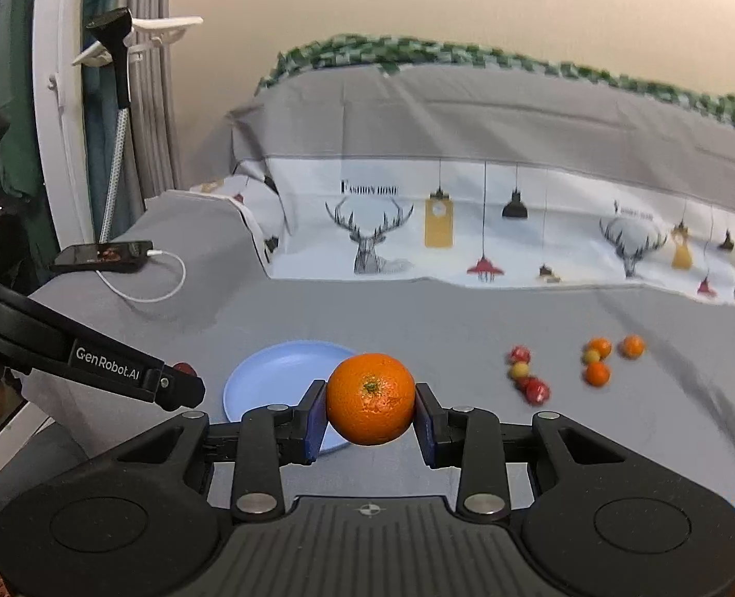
- Where along the depth axis is the point at (x=479, y=389), counting from the camera?
- approx. 49.1 cm
- In this image, is the point at (x=328, y=33) over 70 cm away from the camera? Reply YES or NO.
- YES
- Now determine: the point at (x=180, y=466) or the point at (x=236, y=181), which is farther from the camera?
- the point at (x=236, y=181)
- Can you measure the point at (x=479, y=389) to the point at (x=328, y=33)?
- approx. 92.5 cm
- Would you say the point at (x=192, y=426) or the point at (x=391, y=319) is farther from the camera?
- the point at (x=391, y=319)
- Please tell me the depth of the point at (x=648, y=210) as seen from the camera.
- approx. 69.4 cm
